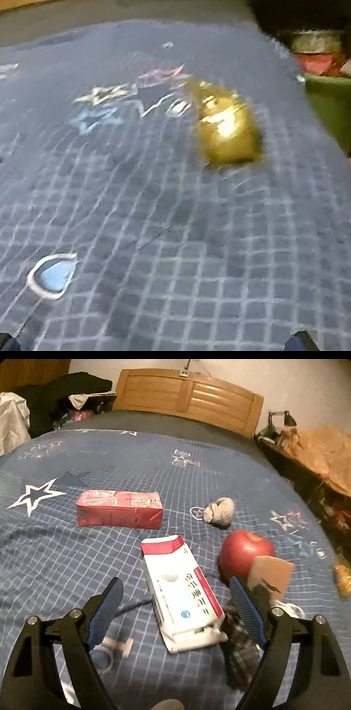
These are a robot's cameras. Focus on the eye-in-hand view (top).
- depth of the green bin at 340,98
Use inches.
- Approximately 42.8 in.
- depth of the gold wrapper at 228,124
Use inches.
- Approximately 12.0 in.
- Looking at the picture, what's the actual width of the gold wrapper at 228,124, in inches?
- The gold wrapper at 228,124: about 1.9 in.
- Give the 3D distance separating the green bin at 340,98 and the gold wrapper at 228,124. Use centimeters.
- Roughly 98.5 cm in a straight line.
